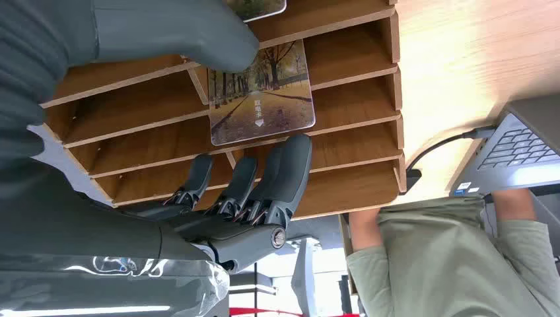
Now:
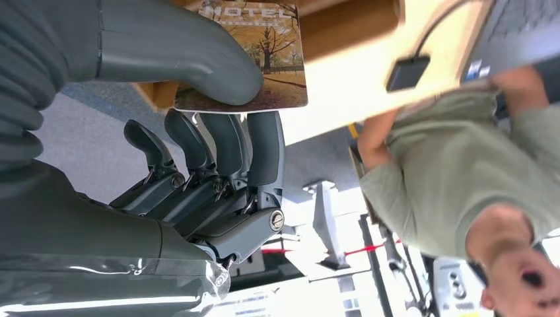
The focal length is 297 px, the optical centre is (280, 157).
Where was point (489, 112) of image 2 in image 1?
[477, 213]
